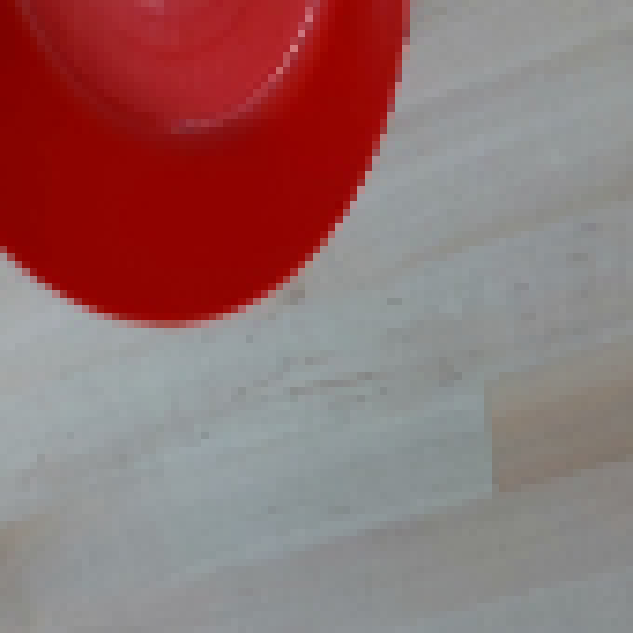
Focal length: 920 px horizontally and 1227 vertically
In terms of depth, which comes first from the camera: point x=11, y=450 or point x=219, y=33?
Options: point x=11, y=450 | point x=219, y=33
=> point x=219, y=33
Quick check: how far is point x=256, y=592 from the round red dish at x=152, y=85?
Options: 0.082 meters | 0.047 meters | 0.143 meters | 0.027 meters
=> 0.143 meters
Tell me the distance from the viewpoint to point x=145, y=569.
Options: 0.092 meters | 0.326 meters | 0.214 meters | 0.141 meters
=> 0.326 meters
